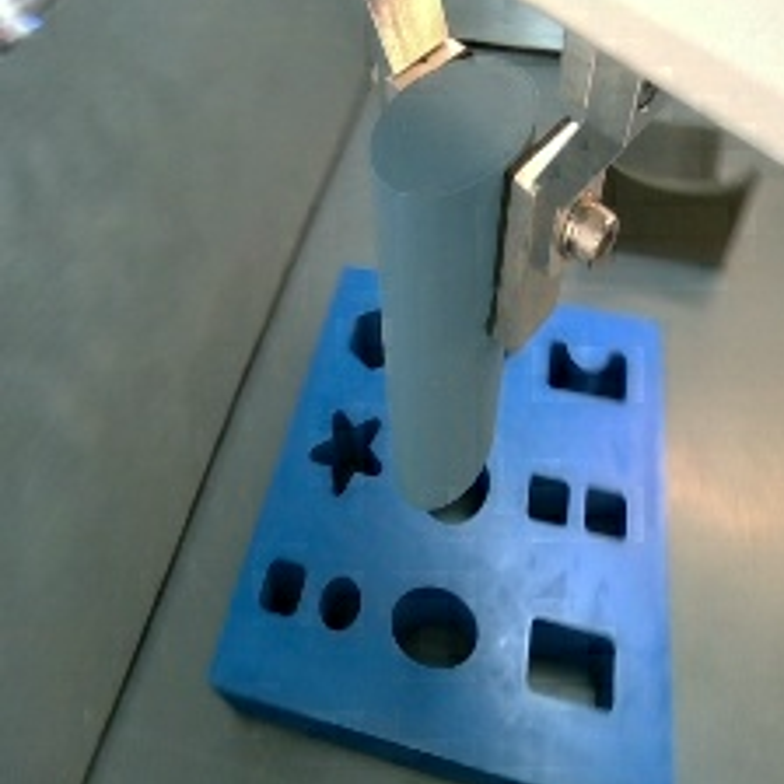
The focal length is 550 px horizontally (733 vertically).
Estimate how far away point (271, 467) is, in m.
0.393
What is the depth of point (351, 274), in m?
0.411
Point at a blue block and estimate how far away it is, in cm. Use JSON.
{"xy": [512, 638], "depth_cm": 28.6}
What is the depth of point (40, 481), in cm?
31.2
